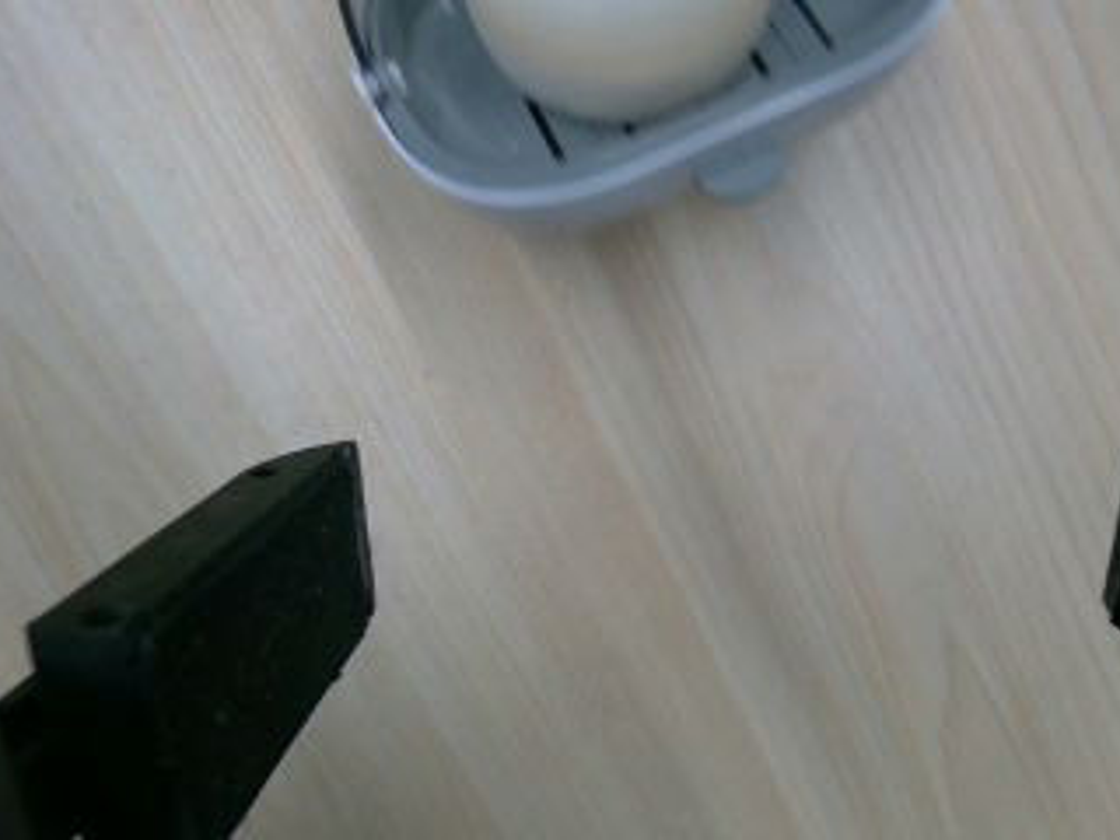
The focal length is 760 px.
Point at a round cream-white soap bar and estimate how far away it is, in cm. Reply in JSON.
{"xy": [614, 61], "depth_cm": 14.9}
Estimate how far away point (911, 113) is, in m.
0.221
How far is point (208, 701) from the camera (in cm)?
6.1
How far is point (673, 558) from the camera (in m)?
0.226
